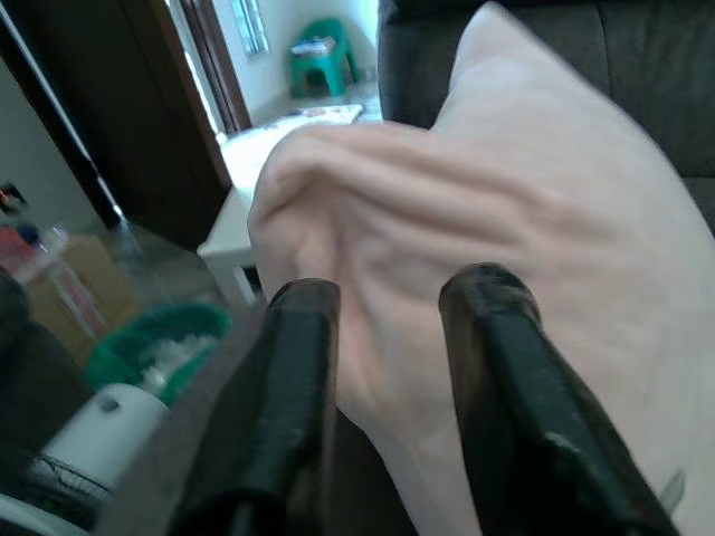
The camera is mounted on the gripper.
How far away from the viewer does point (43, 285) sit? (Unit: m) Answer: 0.864m
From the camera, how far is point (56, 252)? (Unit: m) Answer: 0.908m
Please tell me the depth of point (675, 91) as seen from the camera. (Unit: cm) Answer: 50.3cm
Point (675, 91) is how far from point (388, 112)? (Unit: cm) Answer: 34.2cm
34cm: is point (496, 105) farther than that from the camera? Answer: no
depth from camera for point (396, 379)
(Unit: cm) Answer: 15.8cm
